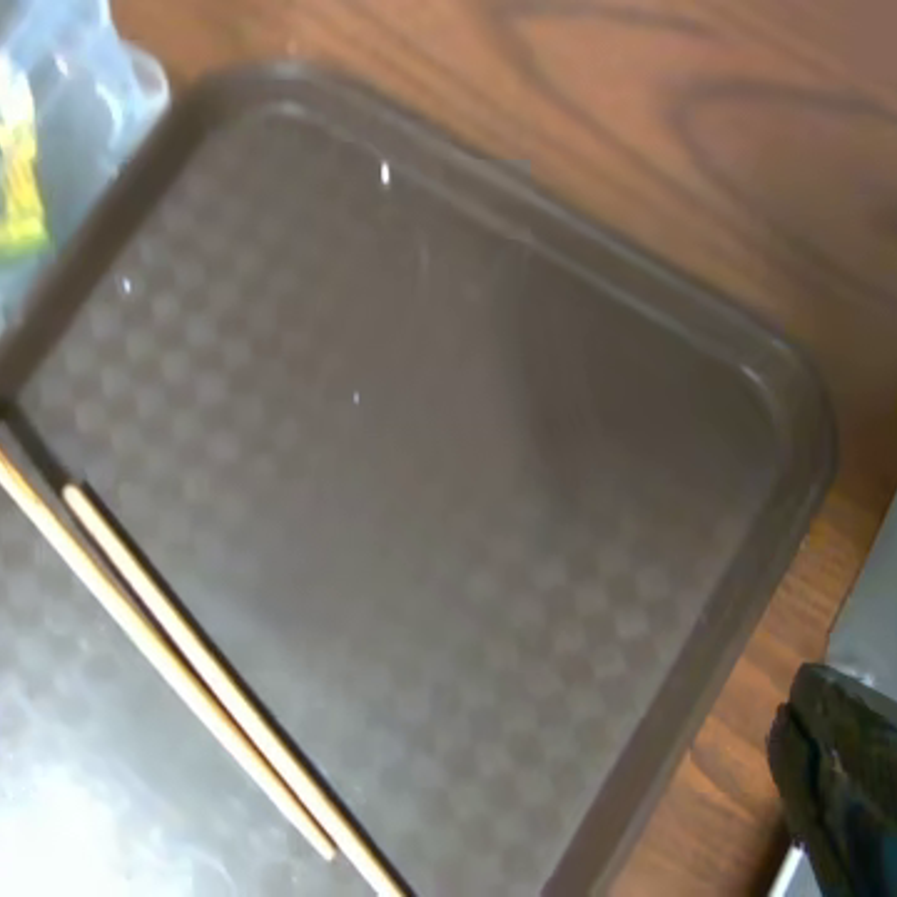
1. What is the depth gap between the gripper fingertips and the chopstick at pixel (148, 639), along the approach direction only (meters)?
0.178
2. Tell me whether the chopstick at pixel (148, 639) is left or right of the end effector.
left
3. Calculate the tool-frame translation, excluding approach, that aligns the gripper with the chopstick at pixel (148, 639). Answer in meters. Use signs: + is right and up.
-0.084, -0.125
